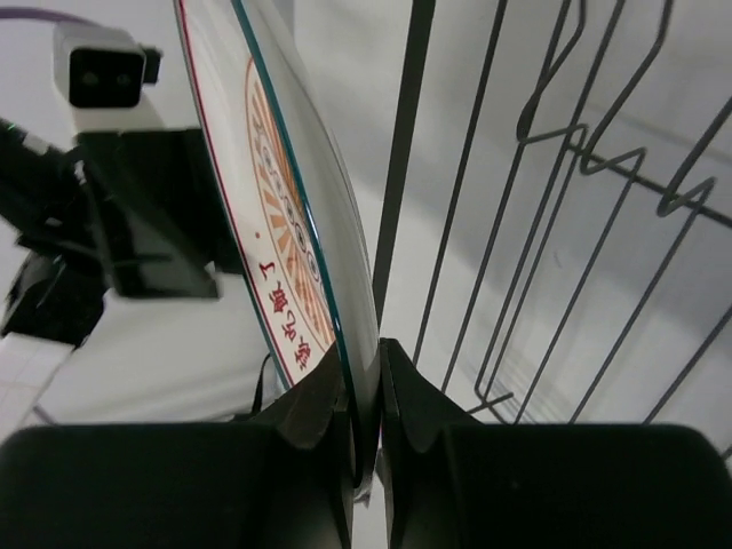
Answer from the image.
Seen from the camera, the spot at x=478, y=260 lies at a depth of 13 in.
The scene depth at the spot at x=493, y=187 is 12 in.
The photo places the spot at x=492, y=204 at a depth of 12 in.
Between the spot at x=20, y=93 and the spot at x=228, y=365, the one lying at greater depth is the spot at x=228, y=365.
